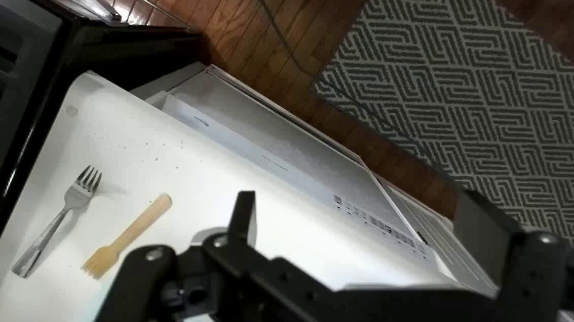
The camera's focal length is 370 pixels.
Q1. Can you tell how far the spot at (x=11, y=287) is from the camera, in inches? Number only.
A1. 19.5

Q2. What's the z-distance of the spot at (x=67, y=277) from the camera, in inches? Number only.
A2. 19.5

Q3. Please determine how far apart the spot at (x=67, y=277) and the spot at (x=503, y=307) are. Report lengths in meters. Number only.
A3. 0.551

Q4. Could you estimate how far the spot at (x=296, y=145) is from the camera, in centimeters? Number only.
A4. 100.5

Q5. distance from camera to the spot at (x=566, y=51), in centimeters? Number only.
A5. 143.6

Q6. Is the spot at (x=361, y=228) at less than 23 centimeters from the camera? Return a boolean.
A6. false

